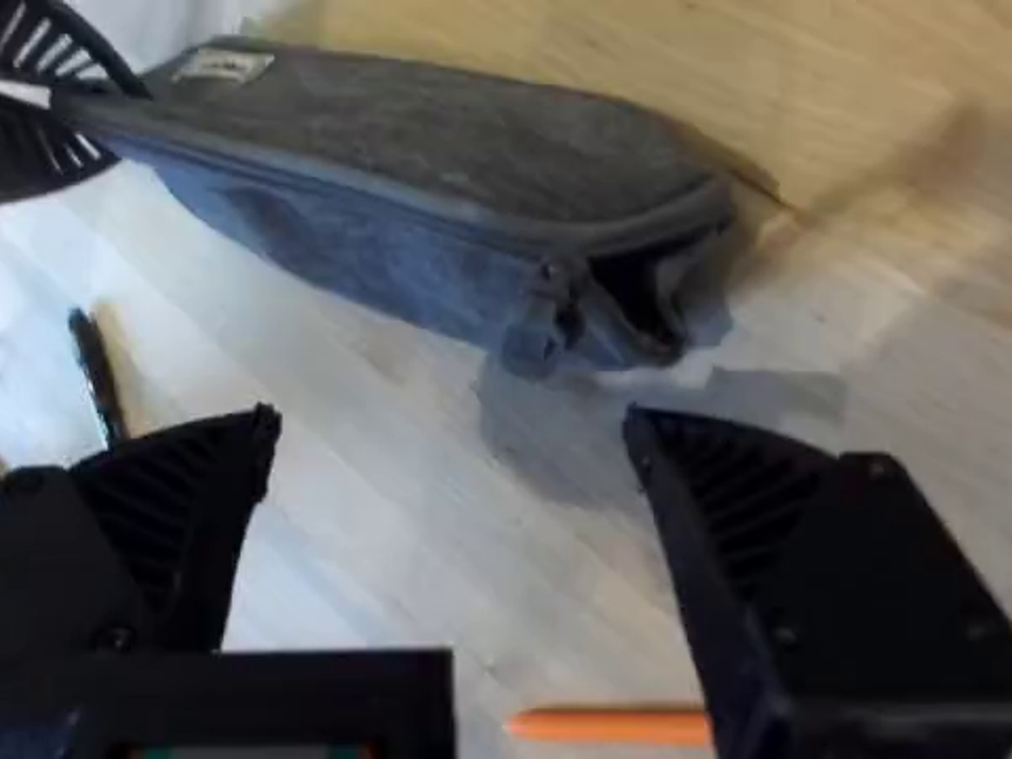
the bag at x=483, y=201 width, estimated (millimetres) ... 81
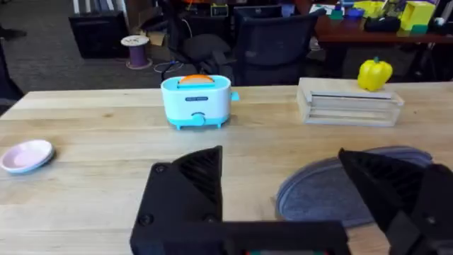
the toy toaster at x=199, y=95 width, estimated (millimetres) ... 102
